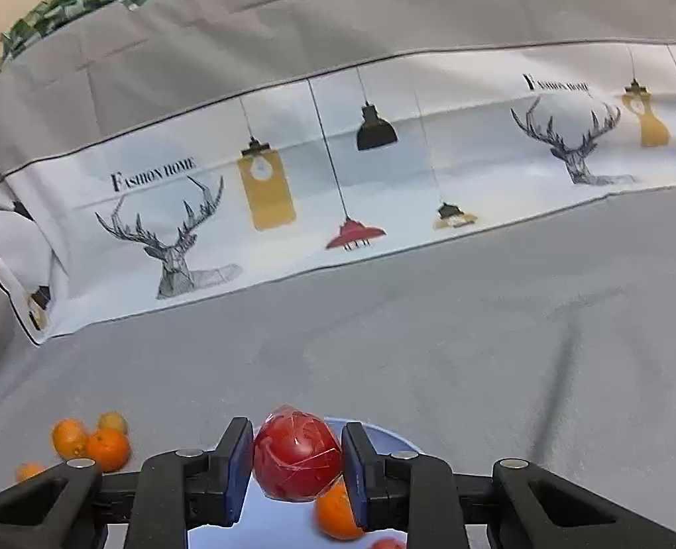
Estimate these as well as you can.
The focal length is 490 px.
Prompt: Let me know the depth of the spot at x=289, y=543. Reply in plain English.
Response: It's about 0.277 metres away.

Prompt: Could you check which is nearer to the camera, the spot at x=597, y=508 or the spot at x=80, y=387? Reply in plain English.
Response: The spot at x=597, y=508 is in front.

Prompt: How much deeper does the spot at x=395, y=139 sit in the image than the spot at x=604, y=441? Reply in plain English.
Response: The spot at x=395, y=139 is 0.383 metres farther back.

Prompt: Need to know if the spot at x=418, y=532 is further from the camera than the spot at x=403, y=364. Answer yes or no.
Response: no

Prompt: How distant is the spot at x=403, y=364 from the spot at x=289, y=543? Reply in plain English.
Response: 0.191 metres

